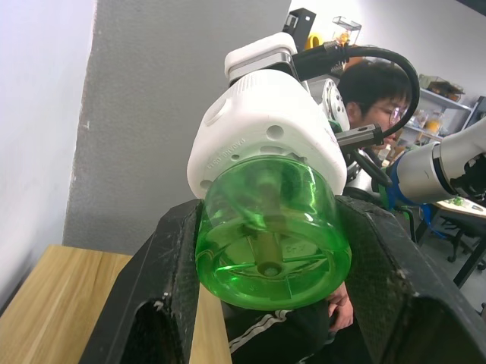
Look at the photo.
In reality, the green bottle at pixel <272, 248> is 3.8 centimetres wide.
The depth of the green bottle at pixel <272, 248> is 7.9 centimetres.
